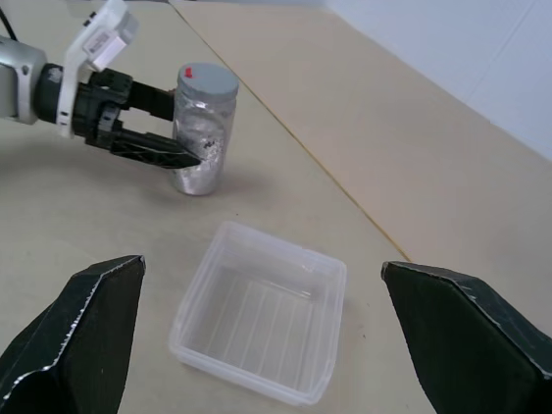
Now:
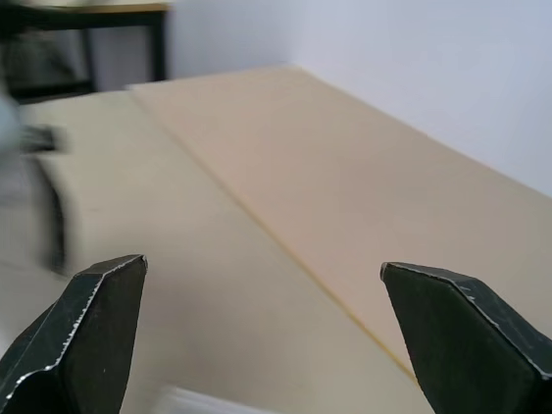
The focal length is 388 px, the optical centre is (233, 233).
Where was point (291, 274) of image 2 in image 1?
[316, 181]
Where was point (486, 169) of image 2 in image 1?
[492, 131]
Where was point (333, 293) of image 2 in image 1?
[351, 202]
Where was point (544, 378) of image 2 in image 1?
on the gripper
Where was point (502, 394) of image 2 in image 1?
on the gripper
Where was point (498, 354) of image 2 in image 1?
on the gripper
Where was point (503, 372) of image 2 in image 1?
on the gripper
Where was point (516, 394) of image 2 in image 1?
on the gripper
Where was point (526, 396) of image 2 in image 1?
on the gripper
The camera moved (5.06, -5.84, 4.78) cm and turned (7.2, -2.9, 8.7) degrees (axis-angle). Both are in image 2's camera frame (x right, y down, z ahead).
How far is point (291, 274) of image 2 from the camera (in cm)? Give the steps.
Match in image 1: (316, 181)
Lens distortion: small
Without the rotation = (316, 181) rotated by (-7.2, 2.9, -8.7) degrees = (331, 216)
Shift in y = 216 - 274 = -58 px
Pixels from centre = 216 - 233 = -17 px
Depth = (focal length * move down - pixels from centre * move ahead) / shift = (388 * (-5.84) - (-17) * 4.78) / (-58) = (-2265.92 - (-81.26)) / (-58) = -2184.66 / (-58) = 37.7 cm
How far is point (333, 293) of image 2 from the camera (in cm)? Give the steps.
Match in image 1: (351, 202)
Lens distortion: small
Without the rotation = (351, 202) rotated by (-7.2, 2.9, -8.7) degrees = (370, 231)
Shift in y = 231 - 293 = -62 px
Pixels from centre = 231 - 233 = -2 px
Depth = (focal length * move down - pixels from centre * move ahead) / shift = (388 * (-5.84) - (-2) * 4.78) / (-62) = (-2265.92 - (-9.56)) / (-62) = -2256.36 / (-62) = 36.4 cm
